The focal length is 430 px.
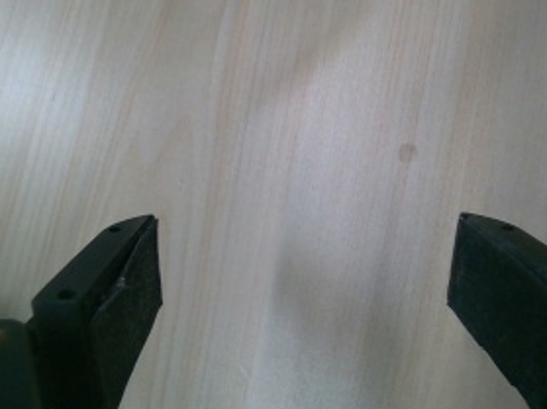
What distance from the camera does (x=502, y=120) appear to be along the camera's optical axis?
5.41 inches

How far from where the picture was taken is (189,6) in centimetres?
18.2

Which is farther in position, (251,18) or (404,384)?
(251,18)

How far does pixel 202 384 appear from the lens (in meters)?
0.152

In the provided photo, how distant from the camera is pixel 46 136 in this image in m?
0.194

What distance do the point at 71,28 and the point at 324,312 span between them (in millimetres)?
175

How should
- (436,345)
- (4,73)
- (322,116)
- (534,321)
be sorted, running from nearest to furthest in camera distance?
1. (534,321)
2. (436,345)
3. (322,116)
4. (4,73)

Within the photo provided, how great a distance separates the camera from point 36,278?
0.183 m

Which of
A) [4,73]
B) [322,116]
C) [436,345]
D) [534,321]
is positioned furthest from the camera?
[4,73]

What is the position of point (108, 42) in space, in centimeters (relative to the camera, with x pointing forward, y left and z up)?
(19.3, 7.5, 7.4)

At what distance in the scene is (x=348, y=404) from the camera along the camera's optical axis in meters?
0.137

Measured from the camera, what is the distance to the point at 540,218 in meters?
0.129

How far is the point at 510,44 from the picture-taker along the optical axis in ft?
0.461

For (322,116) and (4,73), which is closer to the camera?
(322,116)

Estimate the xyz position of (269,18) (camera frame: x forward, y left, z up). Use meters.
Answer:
(0.169, 0.002, 0.073)

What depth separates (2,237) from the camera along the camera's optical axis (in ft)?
0.629

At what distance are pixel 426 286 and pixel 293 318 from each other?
4.5 cm

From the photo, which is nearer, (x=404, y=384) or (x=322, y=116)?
(x=404, y=384)

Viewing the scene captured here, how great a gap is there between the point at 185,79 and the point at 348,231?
9.2 centimetres

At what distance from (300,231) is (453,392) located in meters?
0.069

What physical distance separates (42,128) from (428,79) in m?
0.168

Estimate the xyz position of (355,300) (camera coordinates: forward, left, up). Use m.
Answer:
(0.142, -0.027, -0.032)

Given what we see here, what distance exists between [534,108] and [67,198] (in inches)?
7.14
